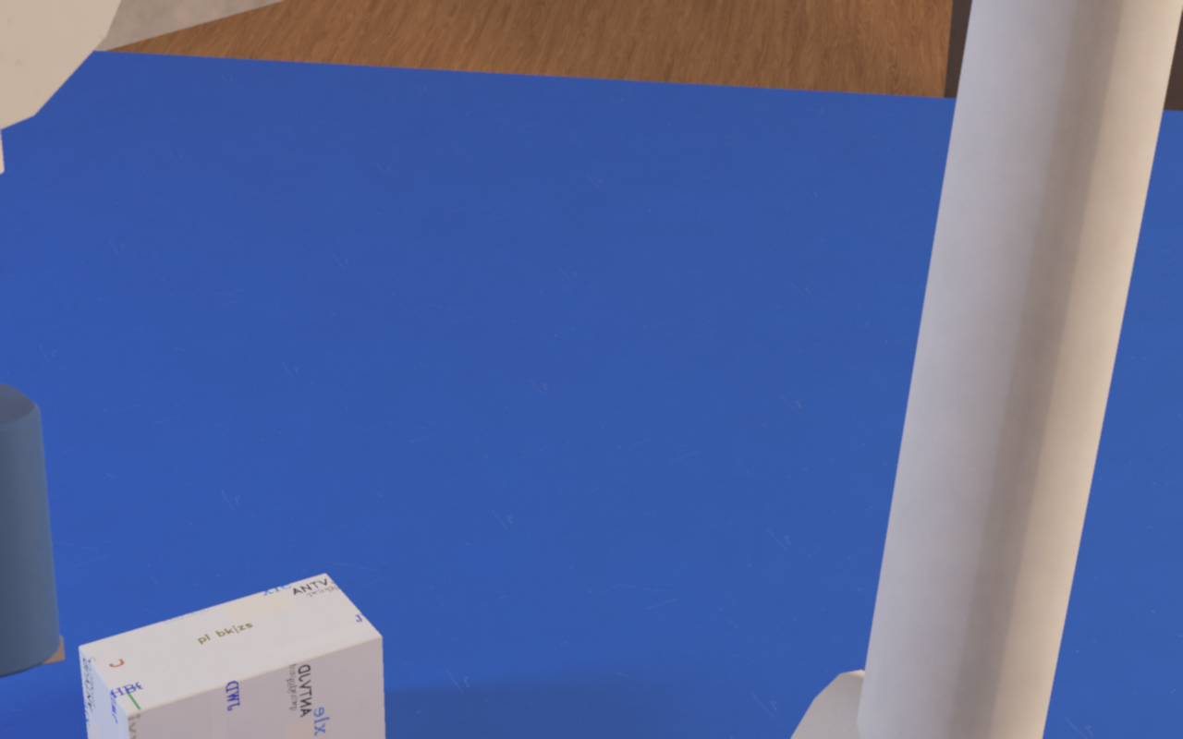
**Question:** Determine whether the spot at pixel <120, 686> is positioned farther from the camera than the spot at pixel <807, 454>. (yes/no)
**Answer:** No.

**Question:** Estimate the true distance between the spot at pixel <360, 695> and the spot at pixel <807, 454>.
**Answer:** Around 0.41 m.

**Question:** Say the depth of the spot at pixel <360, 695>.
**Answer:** About 1.24 m.

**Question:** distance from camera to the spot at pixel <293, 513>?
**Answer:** 1.48 m or so.

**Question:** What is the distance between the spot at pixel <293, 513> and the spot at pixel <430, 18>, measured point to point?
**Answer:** Somewhere around 2.83 m.

